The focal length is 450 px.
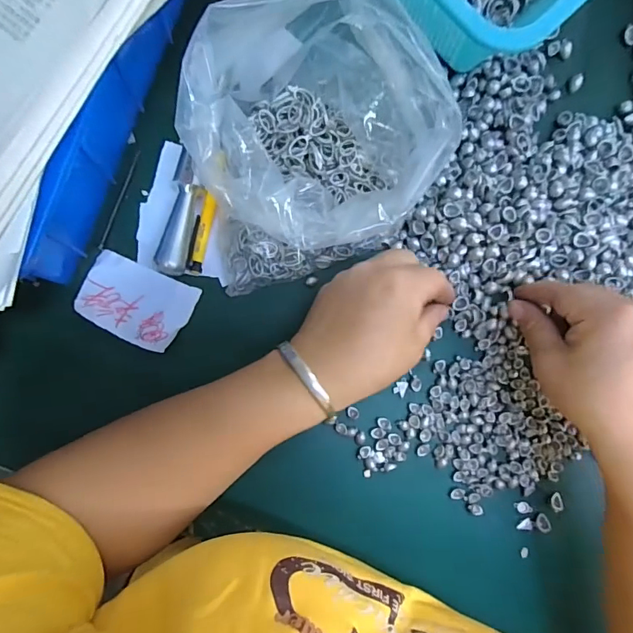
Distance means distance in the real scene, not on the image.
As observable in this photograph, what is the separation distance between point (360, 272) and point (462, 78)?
0.650 feet

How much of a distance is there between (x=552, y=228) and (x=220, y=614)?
328mm

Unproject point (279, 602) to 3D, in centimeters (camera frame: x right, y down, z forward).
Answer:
(-1.7, 12.7, 18.8)

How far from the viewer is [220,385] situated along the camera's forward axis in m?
0.282

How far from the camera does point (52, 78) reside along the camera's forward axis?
21.9cm

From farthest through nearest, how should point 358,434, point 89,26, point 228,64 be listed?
point 358,434, point 228,64, point 89,26

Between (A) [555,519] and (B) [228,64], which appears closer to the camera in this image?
(B) [228,64]

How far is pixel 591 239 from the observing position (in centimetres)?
34.4

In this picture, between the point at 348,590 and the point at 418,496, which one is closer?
the point at 348,590

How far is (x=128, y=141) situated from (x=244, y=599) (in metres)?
0.306

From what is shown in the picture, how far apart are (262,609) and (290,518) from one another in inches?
5.66

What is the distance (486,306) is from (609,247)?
0.098m

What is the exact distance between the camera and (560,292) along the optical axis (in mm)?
299

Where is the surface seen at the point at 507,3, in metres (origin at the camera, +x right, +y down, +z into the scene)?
(0.142, -0.232, 0.367)

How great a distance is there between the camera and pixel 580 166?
35.6cm

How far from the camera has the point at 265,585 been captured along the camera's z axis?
0.638 feet

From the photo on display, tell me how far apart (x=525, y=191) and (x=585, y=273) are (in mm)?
75

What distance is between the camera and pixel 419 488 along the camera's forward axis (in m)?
0.329

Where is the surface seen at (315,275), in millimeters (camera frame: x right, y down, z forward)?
(-1, -29, 335)

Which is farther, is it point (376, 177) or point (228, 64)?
point (376, 177)

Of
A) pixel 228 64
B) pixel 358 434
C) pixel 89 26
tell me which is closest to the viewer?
pixel 89 26

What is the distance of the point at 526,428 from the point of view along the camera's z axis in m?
0.338

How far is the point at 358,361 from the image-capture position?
0.836 ft
